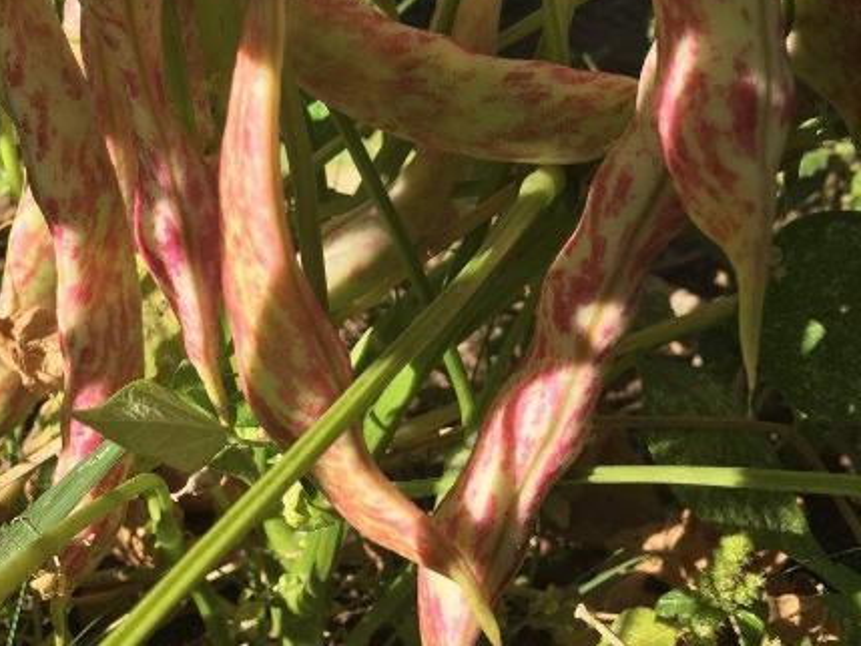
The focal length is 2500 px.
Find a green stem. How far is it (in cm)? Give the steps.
Position in the image: (404, 251)
Edges: (336, 111), (472, 412)
Size in pixels = sqrt((472 - 336)^2 + (412 - 111)^2) = 330 px
Actual size: about 6.7 cm
Distance = focal length * actual size / size in pixels = 2500 * 6.7 / 330 = 50.8 cm
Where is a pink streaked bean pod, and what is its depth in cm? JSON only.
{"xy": [67, 201], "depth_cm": 49.4}
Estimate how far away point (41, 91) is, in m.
0.490
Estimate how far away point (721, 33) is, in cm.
42.6
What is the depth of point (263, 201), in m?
0.443
